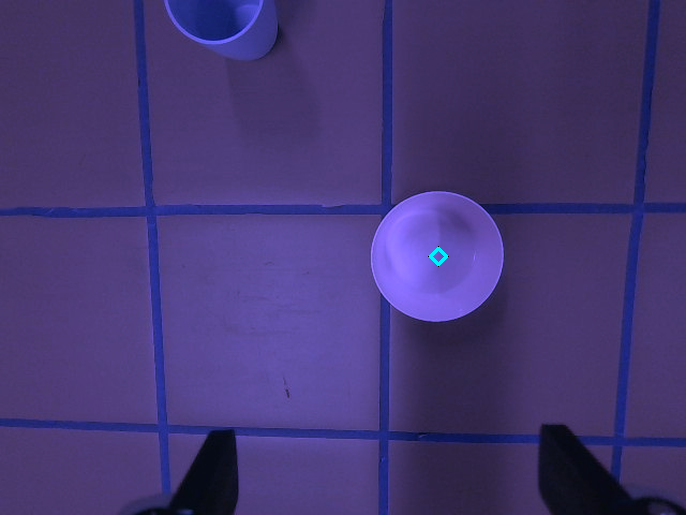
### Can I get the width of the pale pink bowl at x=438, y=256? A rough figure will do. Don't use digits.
Twelve centimetres.

